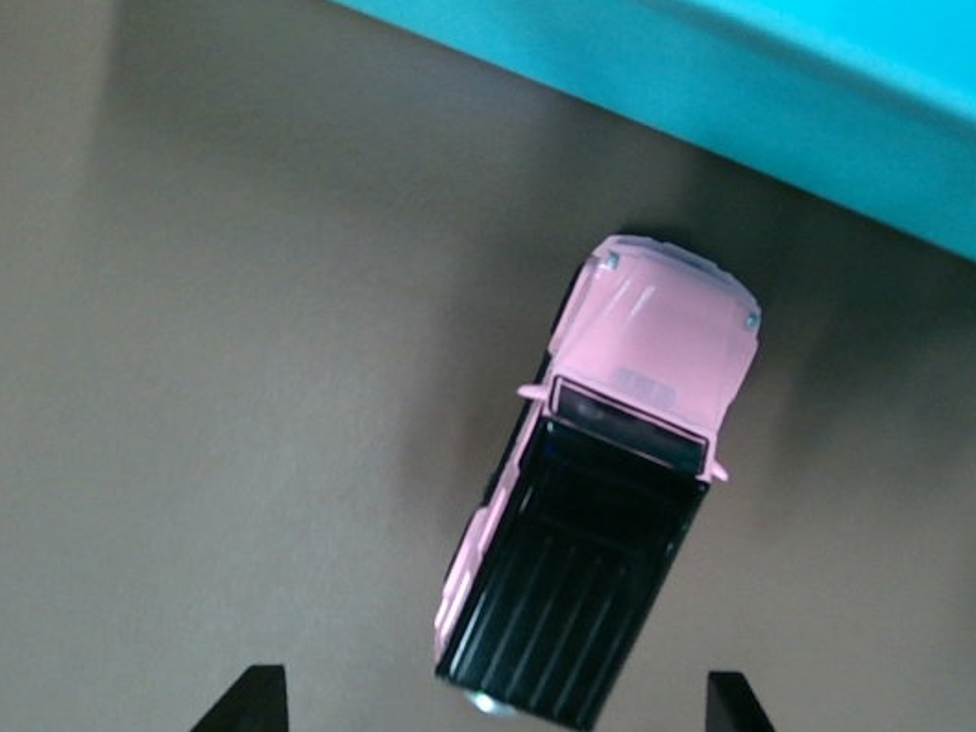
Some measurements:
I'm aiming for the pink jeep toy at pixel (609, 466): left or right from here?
Right.
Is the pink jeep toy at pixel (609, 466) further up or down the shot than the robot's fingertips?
Up.
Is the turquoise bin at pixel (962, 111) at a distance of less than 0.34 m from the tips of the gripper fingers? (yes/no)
Yes.
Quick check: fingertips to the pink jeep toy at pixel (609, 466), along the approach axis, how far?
0.7 cm.
